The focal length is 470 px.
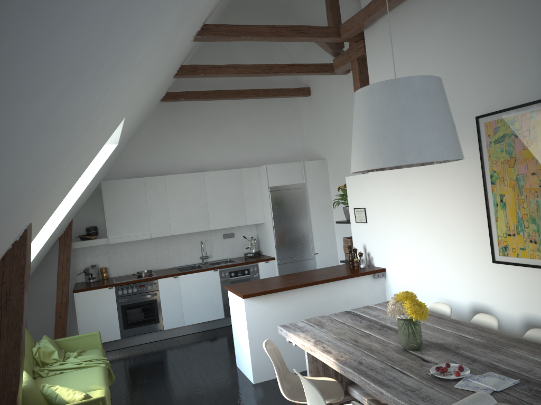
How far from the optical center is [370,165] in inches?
109

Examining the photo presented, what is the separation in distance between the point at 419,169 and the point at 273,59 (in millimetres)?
4473

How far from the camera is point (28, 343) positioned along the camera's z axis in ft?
14.8

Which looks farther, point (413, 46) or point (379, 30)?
point (379, 30)

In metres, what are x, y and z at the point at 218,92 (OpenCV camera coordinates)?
(-0.82, -1.73, 7.35)

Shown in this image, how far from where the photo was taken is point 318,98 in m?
7.67

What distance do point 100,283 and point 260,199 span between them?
2693mm

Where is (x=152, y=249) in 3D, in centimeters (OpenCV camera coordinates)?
(-186, 73, 736)

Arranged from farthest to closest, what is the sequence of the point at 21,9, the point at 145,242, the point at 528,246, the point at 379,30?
the point at 145,242 > the point at 379,30 > the point at 528,246 > the point at 21,9

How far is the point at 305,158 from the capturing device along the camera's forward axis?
8.32 m

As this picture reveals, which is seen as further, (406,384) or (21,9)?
(406,384)

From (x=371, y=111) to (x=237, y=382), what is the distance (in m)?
3.28

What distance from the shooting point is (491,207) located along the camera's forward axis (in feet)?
12.1

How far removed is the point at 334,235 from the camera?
764cm

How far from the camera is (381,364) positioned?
2.80 metres

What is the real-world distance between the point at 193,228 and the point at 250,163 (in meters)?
1.58

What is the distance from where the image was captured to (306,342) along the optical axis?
3.39m

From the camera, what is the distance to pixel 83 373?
4.28 meters

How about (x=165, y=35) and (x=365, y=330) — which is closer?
(x=165, y=35)

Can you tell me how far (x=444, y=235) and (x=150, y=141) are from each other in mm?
4856

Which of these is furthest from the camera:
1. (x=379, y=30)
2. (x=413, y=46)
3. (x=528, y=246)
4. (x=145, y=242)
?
(x=145, y=242)

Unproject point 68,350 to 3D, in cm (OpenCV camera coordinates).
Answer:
(-217, 160, 504)

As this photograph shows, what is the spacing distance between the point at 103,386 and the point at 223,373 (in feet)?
4.89
